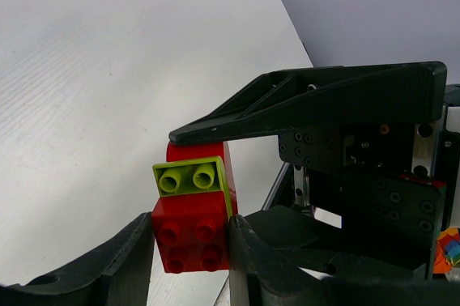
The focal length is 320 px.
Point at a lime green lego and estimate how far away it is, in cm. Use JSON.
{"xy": [195, 176], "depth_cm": 13.8}
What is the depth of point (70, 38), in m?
0.30
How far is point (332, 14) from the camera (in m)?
0.59
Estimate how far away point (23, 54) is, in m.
0.27
